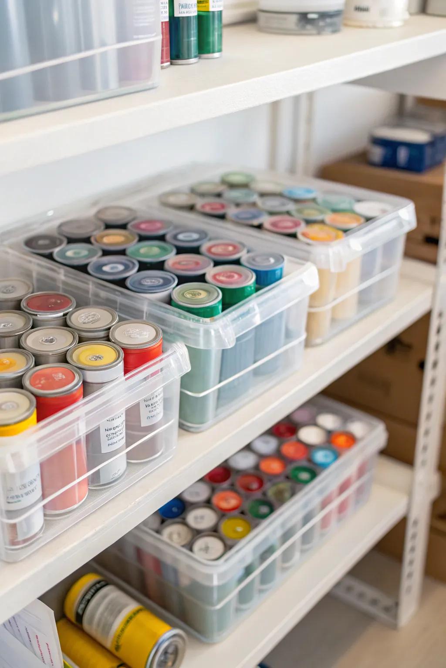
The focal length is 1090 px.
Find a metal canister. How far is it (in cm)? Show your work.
Pixel: (72, 455)
Edges: (51, 364), (67, 511)
Span in the image = sqrt((67 - 51)**2 + (511 - 364)**2) = 148 px
True span ~ 15.3 cm
Distance from the camera = focal length * true span / span in the image = 1090 * 15.3 / 148 = 112.7 cm
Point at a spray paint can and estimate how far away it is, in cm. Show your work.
Pixel: (112, 428)
Edges: (95, 341), (109, 484)
Span in the image = sqrt((109 - 95)**2 + (484 - 341)**2) = 144 px
True span ~ 15.4 cm
Distance from the camera = focal length * true span / span in the image = 1090 * 15.4 / 144 = 116.6 cm
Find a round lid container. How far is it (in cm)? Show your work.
Pixel: (53, 380)
Edges: (23, 382), (82, 377)
Span in the image = sqrt((82 - 23)**2 + (382 - 377)**2) = 59 px
True span ~ 6.0 cm
Distance from the camera = focal length * true span / span in the image = 1090 * 6.0 / 59 = 110.8 cm
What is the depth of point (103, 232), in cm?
147.1
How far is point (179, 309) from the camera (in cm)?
128.2
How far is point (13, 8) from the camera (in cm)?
97.6
